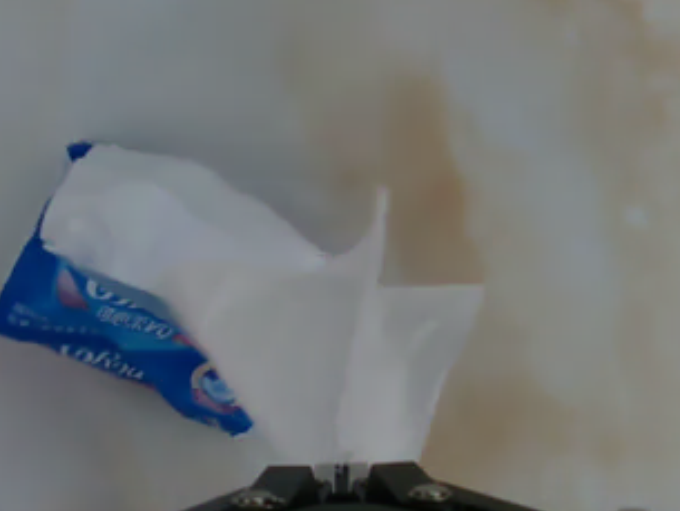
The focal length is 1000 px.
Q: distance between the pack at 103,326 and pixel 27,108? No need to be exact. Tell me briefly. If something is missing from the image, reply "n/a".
Approximately 12 cm.
